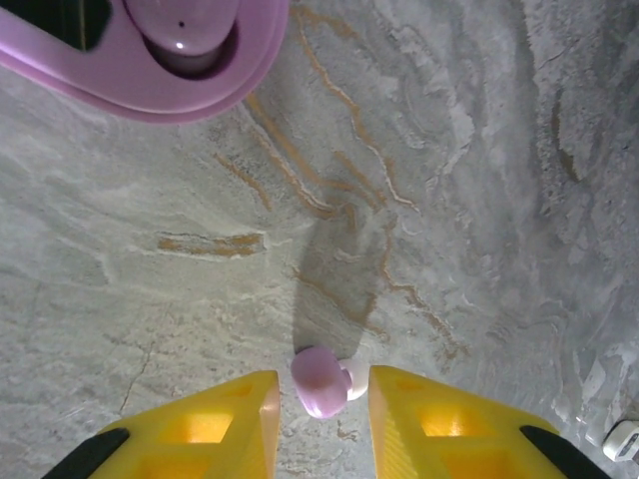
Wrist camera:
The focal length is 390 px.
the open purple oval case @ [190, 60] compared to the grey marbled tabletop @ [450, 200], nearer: the open purple oval case
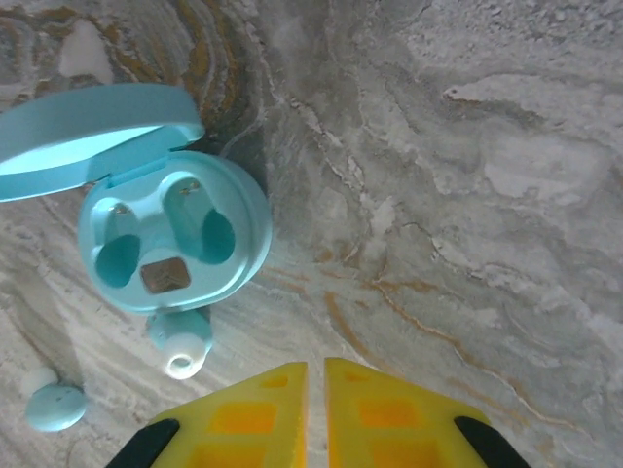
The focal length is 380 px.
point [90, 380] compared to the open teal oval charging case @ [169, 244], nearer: the open teal oval charging case @ [169, 244]
